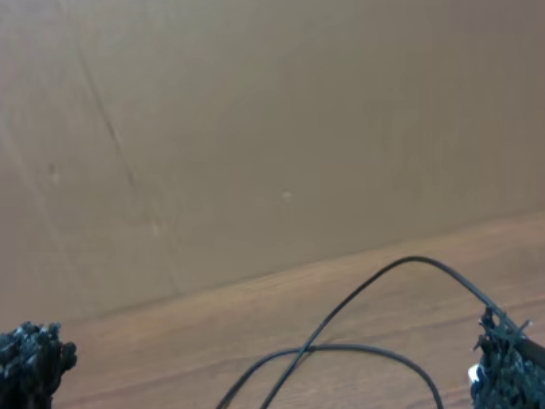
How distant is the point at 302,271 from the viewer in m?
0.626

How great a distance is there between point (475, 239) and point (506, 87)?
19.9 cm

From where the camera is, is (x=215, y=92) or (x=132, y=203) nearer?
(x=215, y=92)

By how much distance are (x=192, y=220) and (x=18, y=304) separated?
31.4 cm

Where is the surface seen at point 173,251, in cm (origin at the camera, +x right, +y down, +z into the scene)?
(-14.3, 6.8, 63.5)

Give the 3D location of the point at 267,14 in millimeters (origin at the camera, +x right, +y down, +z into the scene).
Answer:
(-6, -223, 504)

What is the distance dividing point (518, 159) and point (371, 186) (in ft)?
0.645

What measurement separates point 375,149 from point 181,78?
264 millimetres

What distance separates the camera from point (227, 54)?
0.523 m

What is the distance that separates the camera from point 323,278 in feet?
1.966

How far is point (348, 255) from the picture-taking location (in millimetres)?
628

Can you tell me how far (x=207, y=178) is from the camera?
1.935 feet

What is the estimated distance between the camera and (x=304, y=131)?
0.563 metres

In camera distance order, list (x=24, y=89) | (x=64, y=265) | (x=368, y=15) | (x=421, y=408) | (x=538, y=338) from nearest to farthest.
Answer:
(x=421, y=408) < (x=538, y=338) < (x=368, y=15) < (x=24, y=89) < (x=64, y=265)

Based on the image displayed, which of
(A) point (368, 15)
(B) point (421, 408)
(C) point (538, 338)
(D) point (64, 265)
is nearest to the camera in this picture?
(B) point (421, 408)

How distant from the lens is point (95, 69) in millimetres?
532

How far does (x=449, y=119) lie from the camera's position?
555 millimetres

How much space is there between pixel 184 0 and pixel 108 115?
17.2 centimetres

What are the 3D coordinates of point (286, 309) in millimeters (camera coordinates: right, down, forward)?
(18, 133, 563)

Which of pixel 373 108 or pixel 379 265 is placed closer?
pixel 373 108

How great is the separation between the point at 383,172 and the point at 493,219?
6.73 inches

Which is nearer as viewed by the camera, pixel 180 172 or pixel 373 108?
pixel 373 108

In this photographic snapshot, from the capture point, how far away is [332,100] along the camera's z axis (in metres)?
0.546
